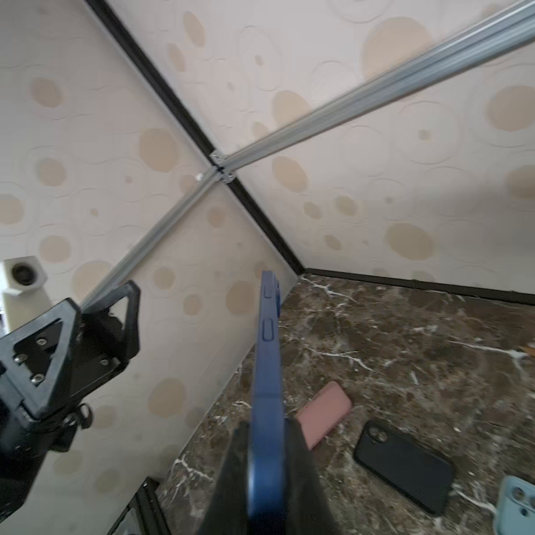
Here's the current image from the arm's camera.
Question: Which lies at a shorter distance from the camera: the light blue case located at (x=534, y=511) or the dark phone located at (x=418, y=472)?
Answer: light blue case

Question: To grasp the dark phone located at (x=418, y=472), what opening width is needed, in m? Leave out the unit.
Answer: 0.072

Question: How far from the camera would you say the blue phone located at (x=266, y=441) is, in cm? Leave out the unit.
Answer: 7.3

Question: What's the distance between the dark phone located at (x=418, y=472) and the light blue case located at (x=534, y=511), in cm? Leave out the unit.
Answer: 13.4

